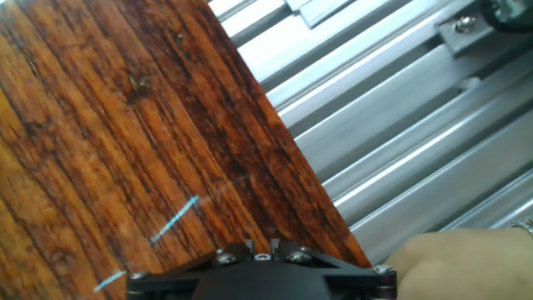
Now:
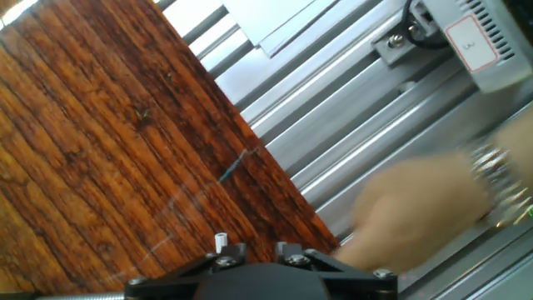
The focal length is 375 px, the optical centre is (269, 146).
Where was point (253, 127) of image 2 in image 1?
[281, 114]
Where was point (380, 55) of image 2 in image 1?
[443, 41]
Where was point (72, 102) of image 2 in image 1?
[45, 57]
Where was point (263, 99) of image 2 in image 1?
[297, 80]
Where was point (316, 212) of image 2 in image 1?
[352, 230]
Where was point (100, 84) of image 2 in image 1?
[87, 38]
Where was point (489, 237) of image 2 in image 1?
out of view
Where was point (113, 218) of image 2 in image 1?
[79, 217]
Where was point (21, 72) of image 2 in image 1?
out of view
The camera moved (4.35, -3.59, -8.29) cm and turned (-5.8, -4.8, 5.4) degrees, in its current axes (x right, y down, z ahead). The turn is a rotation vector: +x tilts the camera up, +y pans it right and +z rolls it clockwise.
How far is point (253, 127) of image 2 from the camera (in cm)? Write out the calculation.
Match in image 1: (281, 114)
Lens distortion: small
Corrected for the turn = (281, 114) rotated by (5.8, 4.8, -5.4) degrees = (308, 73)
Shift in x = 308 - 253 = 55 px
Pixels from centre = 308 - 269 = 39 px
Depth = (focal length × move right - pixels from centre × move ahead) / shift = (375 × 4.35 - 39 × (-8.29)) / 55 = (1631.25 - (-323.31)) / 55 = 1954.56 / 55 = 35.5 cm
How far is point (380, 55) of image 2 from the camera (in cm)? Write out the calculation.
Match in image 1: (443, 41)
Lens distortion: small
Corrected for the turn = (443, 41) rotated by (5.8, 4.8, -5.4) degrees = (477, -26)
Shift in x = 477 - 380 = 97 px
Pixels from centre = 477 - 269 = 208 px
Depth = (focal length × move right - pixels from centre × move ahead) / shift = (375 × 4.35 - 208 × (-8.29)) / 97 = (1631.25 - (-1724.32)) / 97 = 3355.57 / 97 = 34.6 cm
